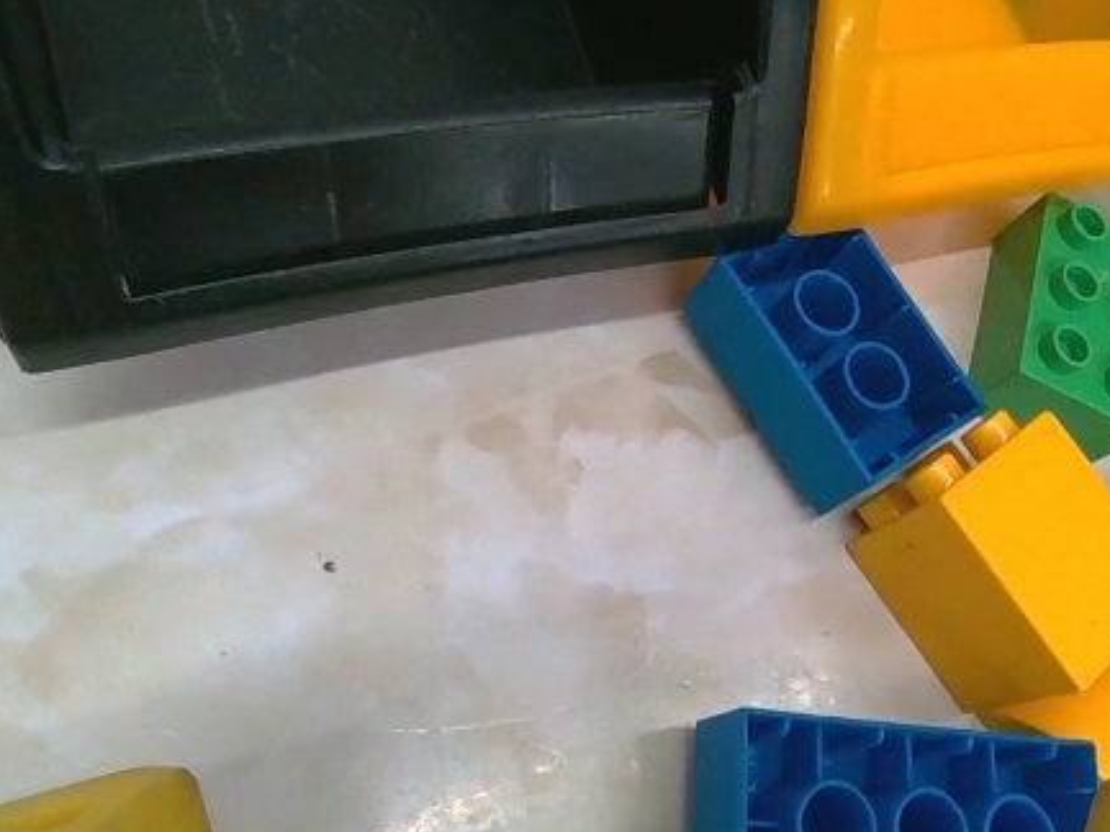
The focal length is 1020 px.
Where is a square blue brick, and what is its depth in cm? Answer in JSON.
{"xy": [838, 358], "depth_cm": 18.2}
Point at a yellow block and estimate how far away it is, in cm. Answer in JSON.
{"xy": [1008, 563], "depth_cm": 16.4}
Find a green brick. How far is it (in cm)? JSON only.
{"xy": [1077, 322], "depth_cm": 20.5}
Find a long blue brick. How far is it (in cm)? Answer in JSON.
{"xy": [900, 828], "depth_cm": 15.7}
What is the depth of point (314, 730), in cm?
15.1
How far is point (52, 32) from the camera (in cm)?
17.4
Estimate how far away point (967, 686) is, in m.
0.182
